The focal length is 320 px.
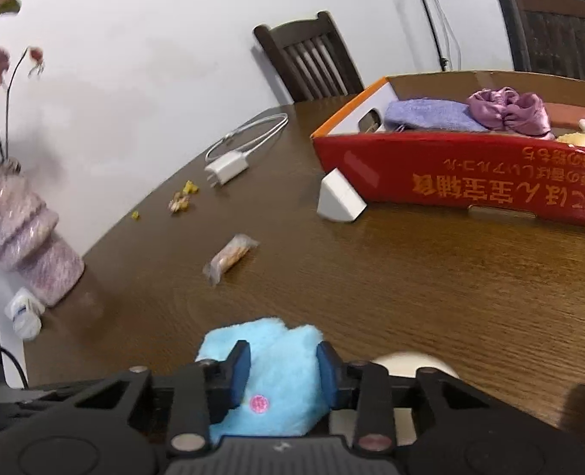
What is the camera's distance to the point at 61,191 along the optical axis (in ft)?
1.594

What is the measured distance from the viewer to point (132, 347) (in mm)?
256

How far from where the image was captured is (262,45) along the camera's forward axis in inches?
28.94

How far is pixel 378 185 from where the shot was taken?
27.1cm

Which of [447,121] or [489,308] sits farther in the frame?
[447,121]

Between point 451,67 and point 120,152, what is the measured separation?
5.547 feet

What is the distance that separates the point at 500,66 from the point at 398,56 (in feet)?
1.932

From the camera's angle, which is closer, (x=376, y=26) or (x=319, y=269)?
(x=319, y=269)

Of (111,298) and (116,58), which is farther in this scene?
(116,58)

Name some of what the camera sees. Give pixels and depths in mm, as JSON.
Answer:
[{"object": "flower vase", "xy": [21, 239], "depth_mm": 346}, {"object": "snack wrapper", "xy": [231, 257], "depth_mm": 285}, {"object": "white wedge block", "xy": [337, 201], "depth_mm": 271}, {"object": "purple scrunchie", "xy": [504, 107], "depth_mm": 277}, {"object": "purple cloth", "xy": [428, 113], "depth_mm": 340}, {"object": "red cardboard box", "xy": [474, 179], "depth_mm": 212}]

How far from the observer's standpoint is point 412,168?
240 millimetres

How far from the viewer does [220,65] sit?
71.2cm

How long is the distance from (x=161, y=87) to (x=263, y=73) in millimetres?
318

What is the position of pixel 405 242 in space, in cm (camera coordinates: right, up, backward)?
(8.7, -0.3, -23.5)

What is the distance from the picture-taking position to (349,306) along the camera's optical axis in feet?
0.681

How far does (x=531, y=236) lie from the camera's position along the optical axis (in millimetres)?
188

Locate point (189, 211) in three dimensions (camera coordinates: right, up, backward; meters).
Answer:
(-0.150, 0.040, -0.448)

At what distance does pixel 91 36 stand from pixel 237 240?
0.581 metres
